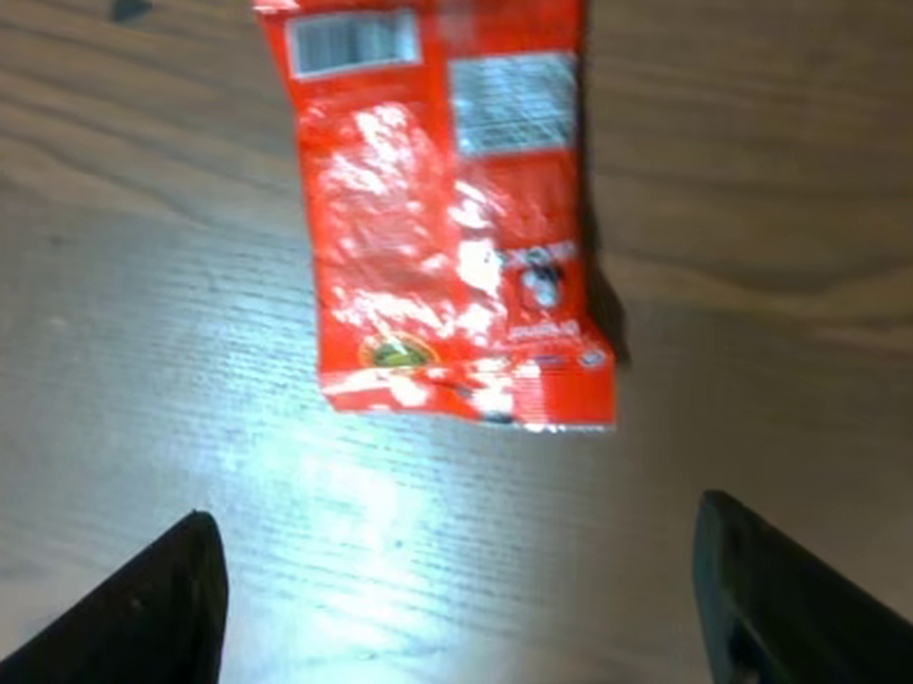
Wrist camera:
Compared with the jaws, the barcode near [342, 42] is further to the left in the image.
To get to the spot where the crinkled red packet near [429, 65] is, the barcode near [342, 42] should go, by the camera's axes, 3 cm to the right, 1 cm down and 0 cm back.
